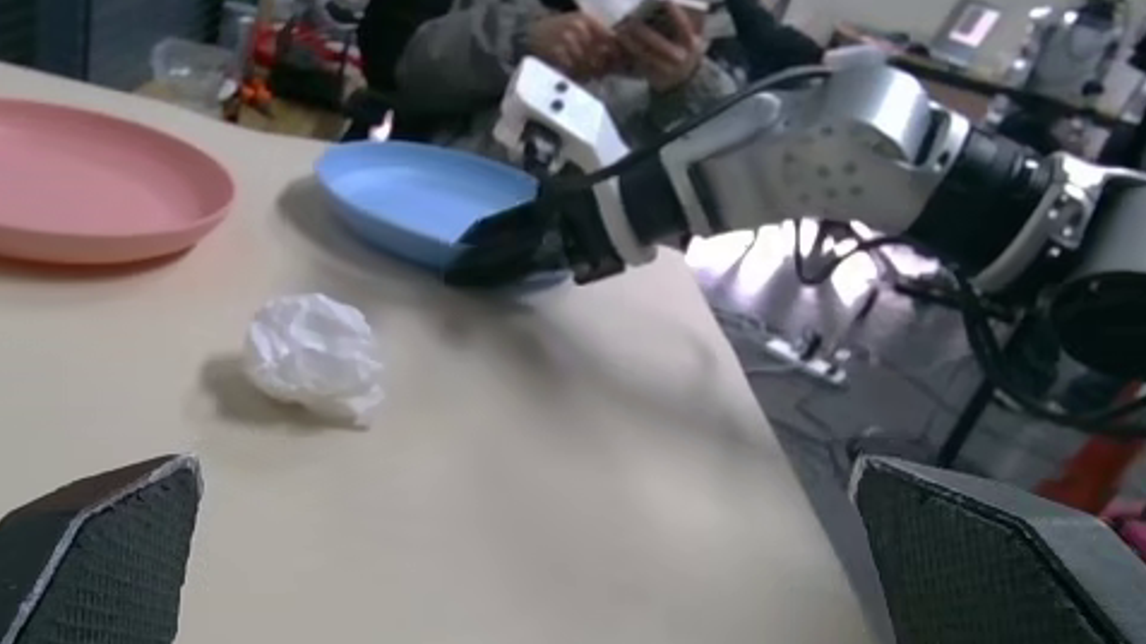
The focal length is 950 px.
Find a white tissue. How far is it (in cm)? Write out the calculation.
Position in the image: (308, 354)
Edges: (252, 329), (380, 377)
Size in the image = sqrt((380 - 252)^2 + (377 - 329)^2) = 137 px
True size: about 5.6 cm
Depth = focal length * true size / size in the image = 950 * 5.6 / 137 = 38.8 cm
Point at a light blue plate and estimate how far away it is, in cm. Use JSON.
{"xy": [409, 198], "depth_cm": 63.7}
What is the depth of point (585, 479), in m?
0.397
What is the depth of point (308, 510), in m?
0.331
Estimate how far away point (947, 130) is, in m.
0.397
